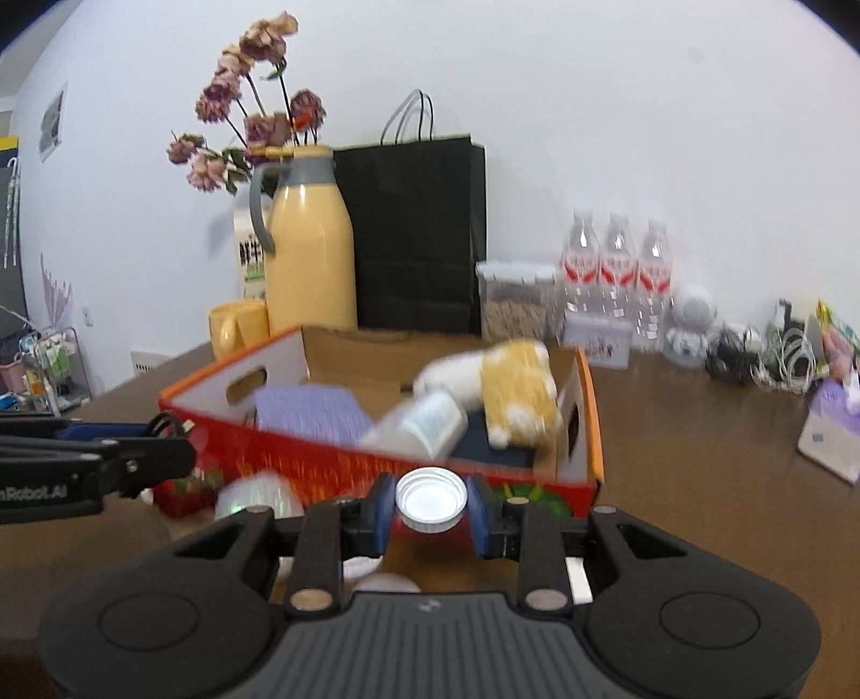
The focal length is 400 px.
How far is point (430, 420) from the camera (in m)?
0.27
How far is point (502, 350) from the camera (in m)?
0.32
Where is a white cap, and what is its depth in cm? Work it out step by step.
Location: (431, 493)
Edges: (431, 466), (431, 533)
Size in pixels = 533 - 466 = 67 px
True size ~ 2.2 cm
Distance = focal length * true size / size in pixels = 400 * 2.2 / 67 = 13.1 cm
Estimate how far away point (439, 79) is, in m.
0.55
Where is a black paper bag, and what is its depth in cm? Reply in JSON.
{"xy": [416, 200], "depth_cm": 56.1}
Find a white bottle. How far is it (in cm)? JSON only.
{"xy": [655, 258], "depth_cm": 53.8}
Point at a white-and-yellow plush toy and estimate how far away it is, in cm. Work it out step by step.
Location: (517, 384)
Edges: (483, 399), (556, 389)
Size in pixels = sqrt((556 - 483)**2 + (399 - 389)**2) = 74 px
True size ~ 5.5 cm
Distance = focal length * true size / size in pixels = 400 * 5.5 / 74 = 29.7 cm
